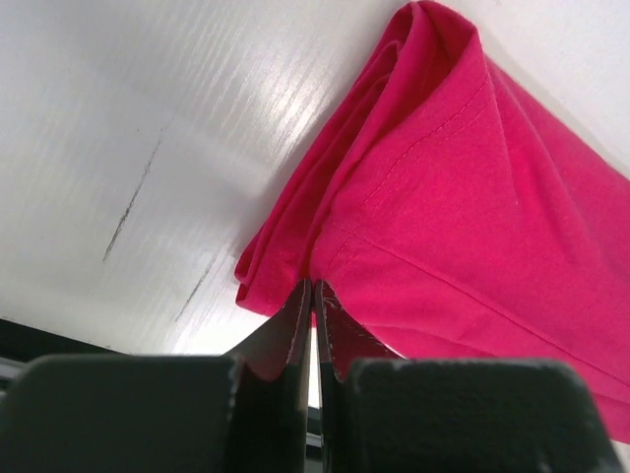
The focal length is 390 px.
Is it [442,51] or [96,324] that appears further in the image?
[96,324]

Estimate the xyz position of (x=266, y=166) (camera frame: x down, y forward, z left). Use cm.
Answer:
(-3.2, 16.2, 2.2)

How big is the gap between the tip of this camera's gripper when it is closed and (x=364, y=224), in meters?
0.038

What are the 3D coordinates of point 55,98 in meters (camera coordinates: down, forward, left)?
(-0.051, 0.135, 0.093)

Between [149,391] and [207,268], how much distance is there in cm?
14.9

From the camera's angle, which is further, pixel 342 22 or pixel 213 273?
pixel 213 273

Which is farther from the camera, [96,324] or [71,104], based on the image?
[96,324]

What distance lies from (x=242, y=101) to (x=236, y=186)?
0.034 meters

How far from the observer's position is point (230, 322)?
0.627ft

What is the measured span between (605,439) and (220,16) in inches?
6.01

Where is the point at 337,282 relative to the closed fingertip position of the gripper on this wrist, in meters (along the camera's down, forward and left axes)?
(0.001, 0.026, -0.010)

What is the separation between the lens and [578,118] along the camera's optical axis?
0.609 feet

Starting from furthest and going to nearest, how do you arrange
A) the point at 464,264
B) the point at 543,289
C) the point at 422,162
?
1. the point at 543,289
2. the point at 464,264
3. the point at 422,162

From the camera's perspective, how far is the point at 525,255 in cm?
20.4

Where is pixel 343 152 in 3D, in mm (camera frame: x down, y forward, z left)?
(-37, 159, -10)

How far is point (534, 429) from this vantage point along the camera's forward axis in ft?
0.095

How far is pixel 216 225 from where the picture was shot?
0.550 feet

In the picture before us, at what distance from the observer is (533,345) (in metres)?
0.234

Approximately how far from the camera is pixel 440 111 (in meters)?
0.156

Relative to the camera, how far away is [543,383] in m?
0.031

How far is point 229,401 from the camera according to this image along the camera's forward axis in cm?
3.1

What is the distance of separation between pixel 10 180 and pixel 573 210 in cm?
25.0

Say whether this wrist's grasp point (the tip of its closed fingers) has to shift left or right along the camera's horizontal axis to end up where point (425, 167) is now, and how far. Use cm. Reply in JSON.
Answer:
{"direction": "right", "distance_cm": 4.8}

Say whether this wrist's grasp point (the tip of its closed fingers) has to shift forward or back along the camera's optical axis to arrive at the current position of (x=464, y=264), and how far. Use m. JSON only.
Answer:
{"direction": "forward", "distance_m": 0.046}

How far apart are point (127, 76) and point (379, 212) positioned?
110 millimetres

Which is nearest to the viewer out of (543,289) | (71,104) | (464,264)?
(71,104)

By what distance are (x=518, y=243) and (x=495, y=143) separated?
60mm
